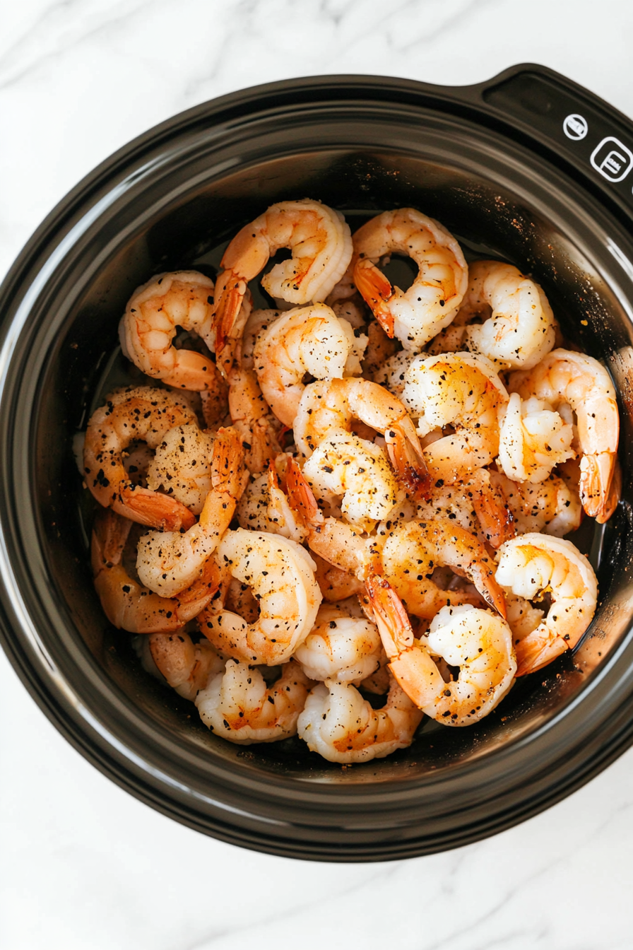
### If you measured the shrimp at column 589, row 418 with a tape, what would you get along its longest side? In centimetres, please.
It measures roughly 6.1 centimetres.

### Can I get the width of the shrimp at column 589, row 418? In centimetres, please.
Looks like 3.4 centimetres.

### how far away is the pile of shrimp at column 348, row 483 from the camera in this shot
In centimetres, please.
About 39.3 centimetres.

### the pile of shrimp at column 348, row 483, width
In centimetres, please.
Around 19.6 centimetres, I'd say.

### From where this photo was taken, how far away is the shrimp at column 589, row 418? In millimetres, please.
I'd estimate 401 millimetres.

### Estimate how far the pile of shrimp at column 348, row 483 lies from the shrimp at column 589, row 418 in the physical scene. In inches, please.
Approximately 3.6 inches.

